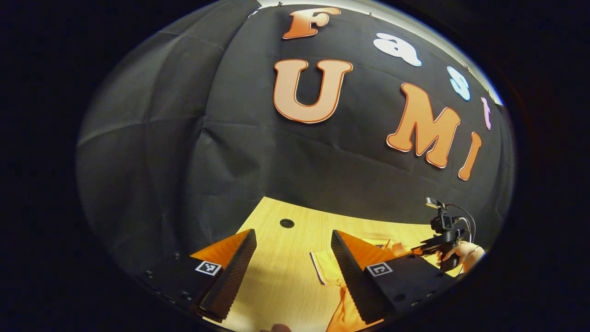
Input: Straight-line distance, the point at (420, 193) to the point at (214, 114)?
a) 690 mm
b) 1403 mm
c) 484 mm
d) 984 mm
Output: d)
Input: Looking at this photo, what's the depth of the point at (208, 224)?
a) 1306 mm
b) 624 mm
c) 298 mm
Output: b)
Input: Of the two, the point at (384, 78) and the point at (214, 114), which is closest to the camera?
a) the point at (384, 78)
b) the point at (214, 114)
Output: a)
